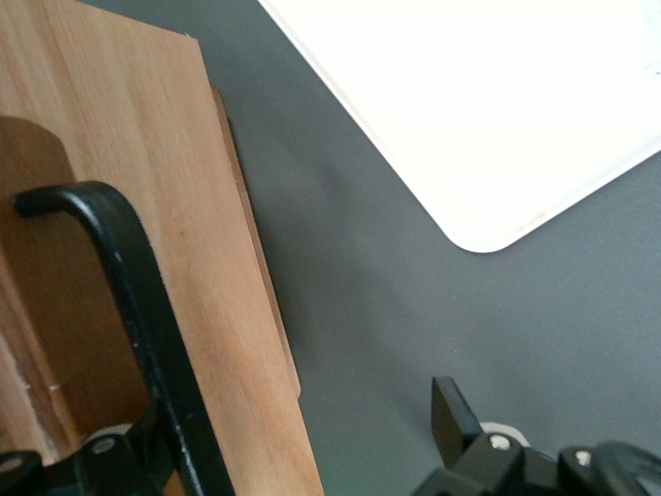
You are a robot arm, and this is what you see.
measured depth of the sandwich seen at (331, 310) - sandwich not found
